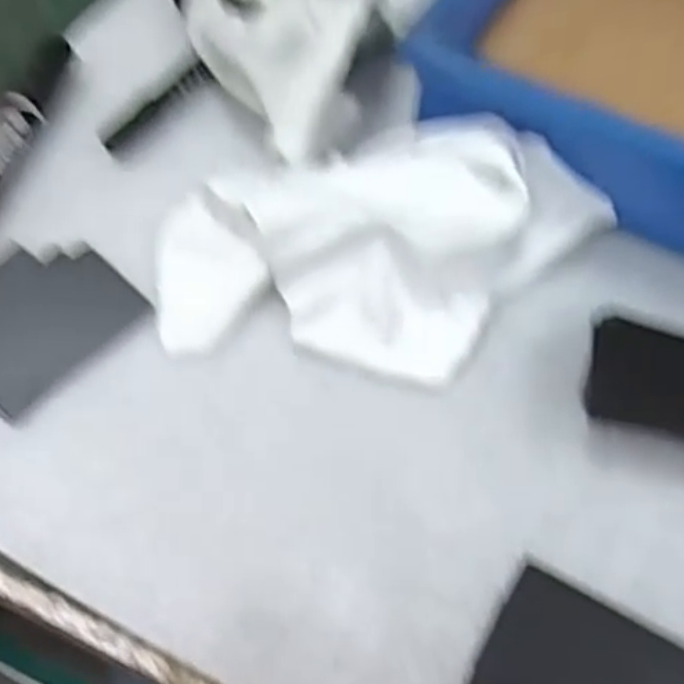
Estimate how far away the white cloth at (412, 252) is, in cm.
38.7
